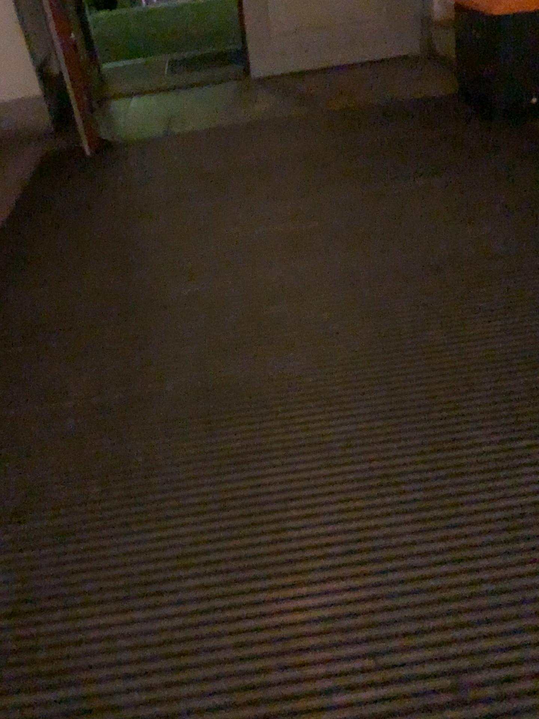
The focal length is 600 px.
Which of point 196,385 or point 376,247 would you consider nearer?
point 196,385

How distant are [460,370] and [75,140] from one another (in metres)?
3.85

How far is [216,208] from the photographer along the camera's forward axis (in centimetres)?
335

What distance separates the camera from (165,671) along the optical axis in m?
1.34

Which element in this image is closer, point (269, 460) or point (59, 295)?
point (269, 460)

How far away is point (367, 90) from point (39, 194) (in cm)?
267

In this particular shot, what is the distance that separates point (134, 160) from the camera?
4191 mm

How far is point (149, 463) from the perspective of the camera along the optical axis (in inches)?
73.0

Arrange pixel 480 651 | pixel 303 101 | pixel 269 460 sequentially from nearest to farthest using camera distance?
1. pixel 480 651
2. pixel 269 460
3. pixel 303 101

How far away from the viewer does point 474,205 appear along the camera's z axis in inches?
118

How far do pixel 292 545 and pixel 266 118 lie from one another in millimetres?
3763

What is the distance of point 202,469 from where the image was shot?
1812 millimetres

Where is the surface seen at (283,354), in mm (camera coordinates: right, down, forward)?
(56, 8, 2211)

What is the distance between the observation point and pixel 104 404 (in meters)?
2.10

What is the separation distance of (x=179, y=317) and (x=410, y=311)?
0.93m

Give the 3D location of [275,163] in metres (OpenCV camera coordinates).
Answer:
(0.04, -1.19, 3.80)

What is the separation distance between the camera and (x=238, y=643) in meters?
1.37

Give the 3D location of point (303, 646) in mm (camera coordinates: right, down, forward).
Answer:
(78, 659, 1350)

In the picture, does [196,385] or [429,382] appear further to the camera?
[196,385]

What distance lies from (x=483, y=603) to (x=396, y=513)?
1.00 feet

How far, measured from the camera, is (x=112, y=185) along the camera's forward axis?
384 cm

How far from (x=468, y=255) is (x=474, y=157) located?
45.8 inches

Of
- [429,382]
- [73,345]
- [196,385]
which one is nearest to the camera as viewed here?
[429,382]
